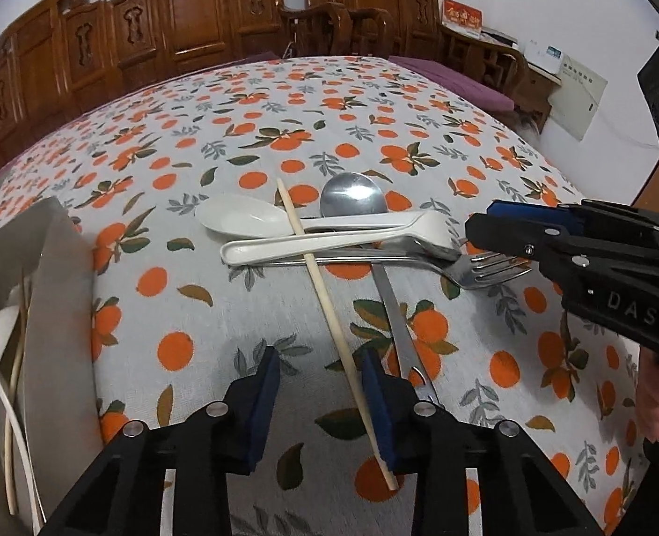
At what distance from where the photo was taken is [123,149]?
0.805 feet

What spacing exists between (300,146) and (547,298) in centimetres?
23.4

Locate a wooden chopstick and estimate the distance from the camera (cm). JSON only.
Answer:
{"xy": [328, 311], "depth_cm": 14.4}

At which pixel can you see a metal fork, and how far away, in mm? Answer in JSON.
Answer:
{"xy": [486, 269], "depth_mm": 169}

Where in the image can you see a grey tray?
(58, 293)

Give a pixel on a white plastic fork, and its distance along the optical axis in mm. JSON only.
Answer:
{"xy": [322, 244], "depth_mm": 157}

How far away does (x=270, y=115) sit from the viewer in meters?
0.283

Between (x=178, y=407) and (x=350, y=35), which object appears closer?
(x=178, y=407)

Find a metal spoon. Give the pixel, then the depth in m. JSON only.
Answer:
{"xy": [354, 194], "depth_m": 0.169}

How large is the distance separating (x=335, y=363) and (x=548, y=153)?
184.4 centimetres

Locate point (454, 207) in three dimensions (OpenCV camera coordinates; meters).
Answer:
(0.096, -0.047, 0.204)

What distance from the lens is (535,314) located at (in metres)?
0.151

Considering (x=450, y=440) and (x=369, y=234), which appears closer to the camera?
(x=450, y=440)

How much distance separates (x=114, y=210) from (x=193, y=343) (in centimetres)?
14.9

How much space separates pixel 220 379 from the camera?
119mm

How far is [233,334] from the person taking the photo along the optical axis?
133 mm

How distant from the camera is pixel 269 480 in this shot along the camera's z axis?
94 mm

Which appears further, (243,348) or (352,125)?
(352,125)

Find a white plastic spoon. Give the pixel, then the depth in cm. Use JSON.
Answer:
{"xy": [240, 218], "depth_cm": 16.8}

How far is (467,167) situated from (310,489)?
11.09 inches

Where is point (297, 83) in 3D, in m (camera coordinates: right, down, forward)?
(-0.045, -0.275, 0.362)

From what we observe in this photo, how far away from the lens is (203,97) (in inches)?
13.05

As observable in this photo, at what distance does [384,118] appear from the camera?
0.969ft
